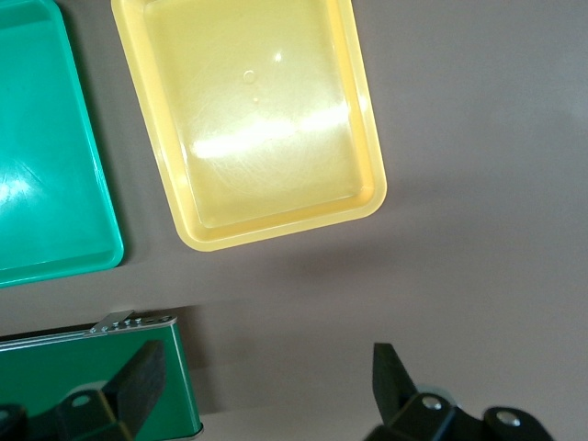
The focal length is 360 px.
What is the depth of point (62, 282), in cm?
49.3
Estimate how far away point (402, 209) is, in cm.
45.8
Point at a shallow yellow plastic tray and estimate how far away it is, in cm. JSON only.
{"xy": [252, 86], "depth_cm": 43.7}
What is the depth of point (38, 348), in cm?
43.3
